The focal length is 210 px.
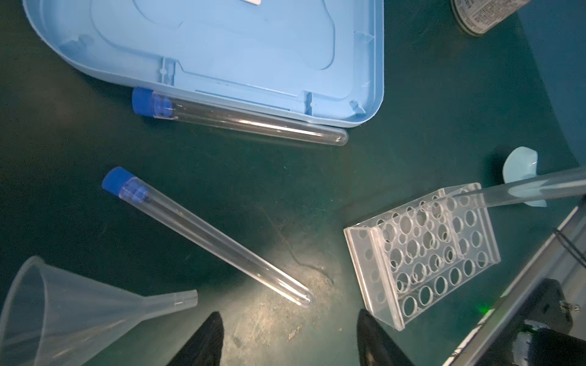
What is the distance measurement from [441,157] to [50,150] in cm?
33.3

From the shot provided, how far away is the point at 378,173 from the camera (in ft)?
0.656

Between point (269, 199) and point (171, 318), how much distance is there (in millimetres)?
101

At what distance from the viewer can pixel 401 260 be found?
16.2cm

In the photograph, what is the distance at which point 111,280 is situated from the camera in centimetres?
12.9

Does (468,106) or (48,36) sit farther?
(468,106)

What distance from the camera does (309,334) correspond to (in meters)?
0.167

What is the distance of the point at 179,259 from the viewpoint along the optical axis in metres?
0.141

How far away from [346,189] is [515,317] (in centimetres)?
26.9

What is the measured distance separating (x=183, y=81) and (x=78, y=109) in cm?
6.5

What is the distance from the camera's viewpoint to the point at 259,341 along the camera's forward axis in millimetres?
154

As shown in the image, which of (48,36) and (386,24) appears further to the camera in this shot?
(386,24)

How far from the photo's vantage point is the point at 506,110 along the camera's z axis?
0.899 ft

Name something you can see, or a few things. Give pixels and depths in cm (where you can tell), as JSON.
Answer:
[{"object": "loose test tube", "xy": [206, 234], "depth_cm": 14.8}, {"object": "upturned blue lid", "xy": [222, 47], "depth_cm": 15.6}, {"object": "clear rack", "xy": [421, 253]}]

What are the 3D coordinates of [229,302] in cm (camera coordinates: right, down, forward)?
(-4.3, 6.7, 15.0)

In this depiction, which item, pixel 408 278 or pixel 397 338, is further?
pixel 397 338

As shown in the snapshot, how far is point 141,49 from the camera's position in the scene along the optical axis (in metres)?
0.139

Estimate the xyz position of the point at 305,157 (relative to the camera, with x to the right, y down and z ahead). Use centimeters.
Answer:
(1.4, -3.6, 17.6)
